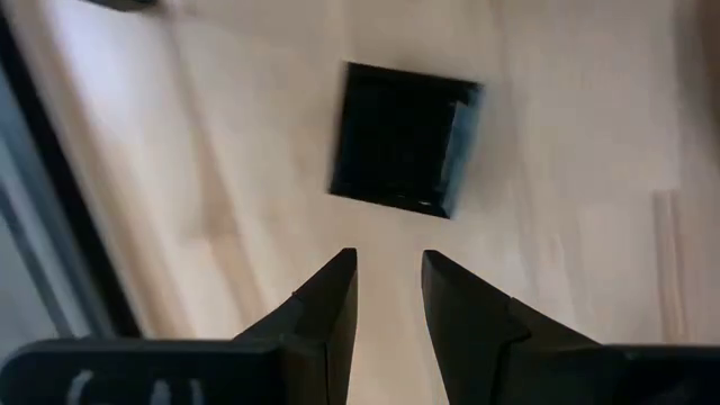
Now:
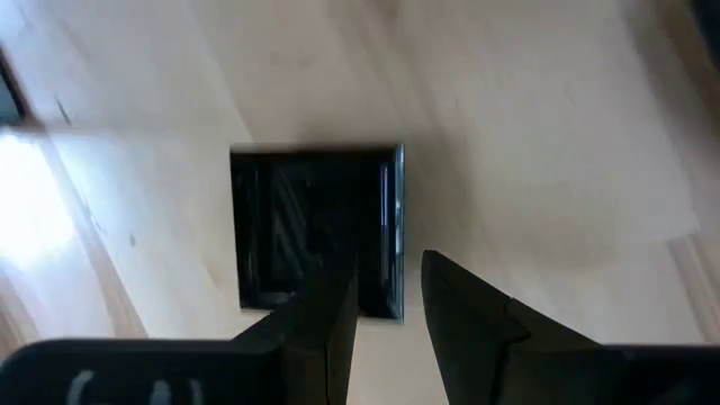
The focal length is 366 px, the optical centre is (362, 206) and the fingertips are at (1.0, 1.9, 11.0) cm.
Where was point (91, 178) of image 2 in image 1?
[205, 67]
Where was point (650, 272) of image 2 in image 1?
[634, 215]
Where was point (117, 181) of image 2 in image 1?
[229, 74]
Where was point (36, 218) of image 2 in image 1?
[148, 95]
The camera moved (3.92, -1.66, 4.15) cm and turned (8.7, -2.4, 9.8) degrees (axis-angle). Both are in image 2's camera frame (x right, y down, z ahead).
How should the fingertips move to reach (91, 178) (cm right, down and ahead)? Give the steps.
In image 1: (205, 67)
Lens distortion: small
With the camera's turn undone = (205, 67) rotated by (-8.7, 2.4, -9.8) degrees = (213, 155)
Disparity in x = 213 - 91 = 122 px
Pixels from centre = 213 - 362 = -149 px
Depth = (focal length * move right - pixels from centre * move ahead) / disparity = (366 * 3.92 - (-149) * 4.15) / 122 = (1434.72 - (-618.35)) / 122 = 2053.07 / 122 = 16.8 cm
Right of the camera ~ -12.6 cm
Down from the camera ~ -1.3 cm
Offset = (right, down, depth) - fingertips = (-12.6, -1.3, 16.8) - (1.0, 1.9, 11.0) = (-13.6, -3.2, 5.8) cm
Is that point where the fingertips would close? no
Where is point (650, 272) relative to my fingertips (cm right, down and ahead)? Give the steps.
In image 1: (634, 215)
Lens distortion: small
With the camera's turn undone = (634, 215) rotated by (-8.7, 2.4, -9.8) degrees = (662, 222)
Disparity in y = 222 - 272 = -50 px
Pixels from centre = 222 - 206 = 16 px
Depth = (focal length * move down - pixels from centre * move ahead) / disparity = (366 * (-1.66) - 16 * 4.15) / (-50) = (-607.56 - 66.4) / (-50) = -673.96 / (-50) = 13.5 cm
Right of the camera ~ 10.8 cm
Down from the camera ~ 2.5 cm
Offset = (right, down, depth) - fingertips = (10.8, 2.5, 13.5) - (1.0, 1.9, 11.0) = (9.8, 0.6, 2.5) cm
Is that point where the fingertips would close? no
